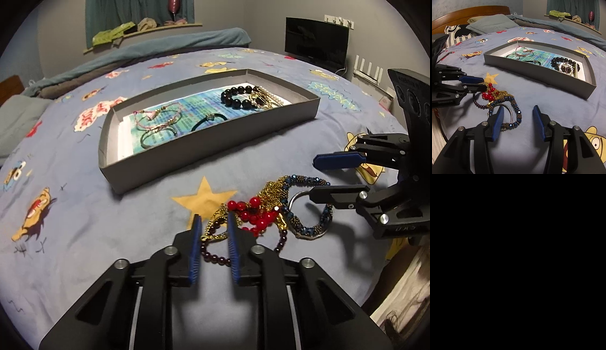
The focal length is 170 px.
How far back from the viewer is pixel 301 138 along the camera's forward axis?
180 millimetres

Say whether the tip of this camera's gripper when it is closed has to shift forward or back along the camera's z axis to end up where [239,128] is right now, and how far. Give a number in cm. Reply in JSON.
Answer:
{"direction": "forward", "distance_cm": 2.8}

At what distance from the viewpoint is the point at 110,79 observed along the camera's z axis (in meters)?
0.574

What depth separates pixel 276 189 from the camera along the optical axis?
0.139 metres

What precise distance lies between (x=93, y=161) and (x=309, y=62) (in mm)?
1800

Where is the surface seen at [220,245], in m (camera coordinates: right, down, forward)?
(0.004, 0.050, 0.115)

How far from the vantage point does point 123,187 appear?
0.137 meters

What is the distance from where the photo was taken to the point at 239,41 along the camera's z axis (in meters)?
0.960

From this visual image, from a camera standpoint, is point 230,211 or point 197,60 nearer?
point 230,211

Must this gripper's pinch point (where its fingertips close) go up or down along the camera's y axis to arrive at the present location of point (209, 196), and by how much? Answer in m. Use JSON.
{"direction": "up", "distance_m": 0.019}

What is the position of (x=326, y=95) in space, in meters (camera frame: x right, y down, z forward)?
(0.269, -0.200, 0.299)

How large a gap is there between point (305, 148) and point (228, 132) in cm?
9.2

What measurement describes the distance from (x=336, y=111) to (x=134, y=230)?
0.370m

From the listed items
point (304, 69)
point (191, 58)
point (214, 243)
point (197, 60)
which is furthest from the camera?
point (191, 58)

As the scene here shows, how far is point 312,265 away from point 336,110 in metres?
0.322

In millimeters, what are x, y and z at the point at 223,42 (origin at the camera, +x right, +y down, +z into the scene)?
(64, -1017, 931)

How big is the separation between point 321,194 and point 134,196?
0.531ft

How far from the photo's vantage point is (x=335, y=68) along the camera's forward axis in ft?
2.954

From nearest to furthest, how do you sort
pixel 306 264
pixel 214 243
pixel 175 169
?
pixel 306 264 < pixel 214 243 < pixel 175 169

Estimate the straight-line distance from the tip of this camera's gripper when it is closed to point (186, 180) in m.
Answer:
0.045

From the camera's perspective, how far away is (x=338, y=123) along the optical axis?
198 mm

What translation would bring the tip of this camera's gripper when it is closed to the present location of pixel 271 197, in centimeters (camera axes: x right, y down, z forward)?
(4.8, -1.9, 0.5)

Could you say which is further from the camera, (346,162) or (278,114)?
(278,114)

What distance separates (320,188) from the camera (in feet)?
0.369

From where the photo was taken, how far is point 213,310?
8.7 cm

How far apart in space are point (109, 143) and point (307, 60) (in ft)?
5.846

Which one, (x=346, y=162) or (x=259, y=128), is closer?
(x=346, y=162)
